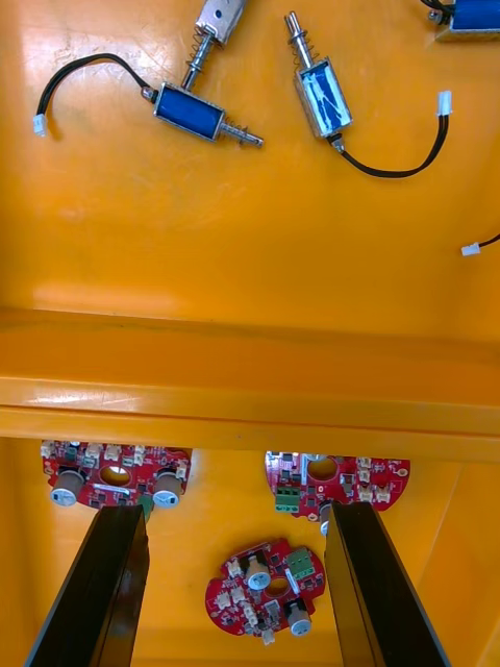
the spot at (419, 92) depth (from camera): 19.3 cm
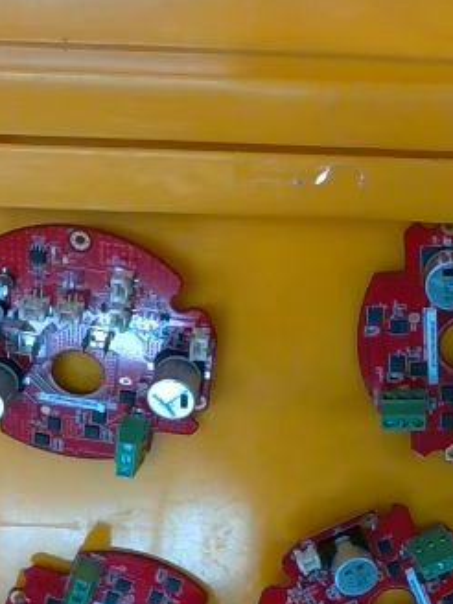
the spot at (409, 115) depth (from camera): 16.3 cm
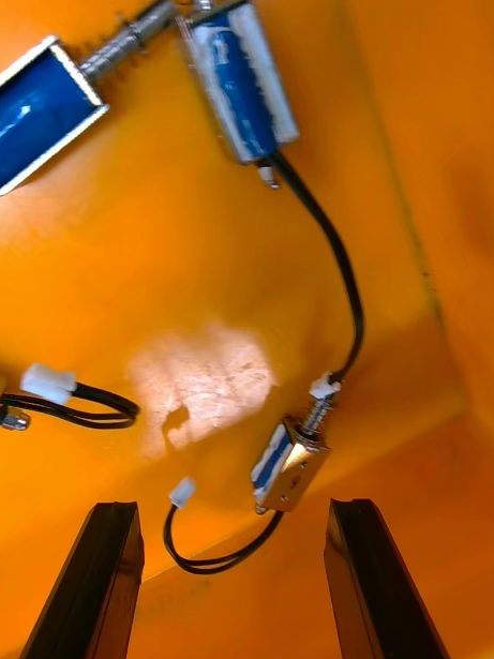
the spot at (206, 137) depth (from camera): 9.9 cm
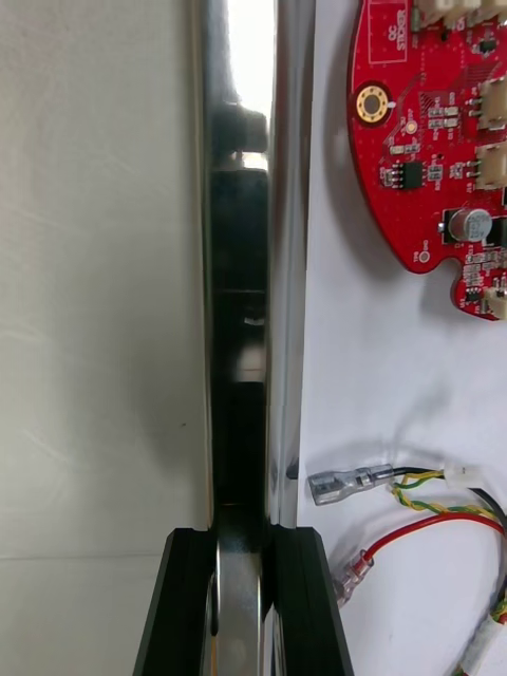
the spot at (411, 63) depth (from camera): 9.1 cm
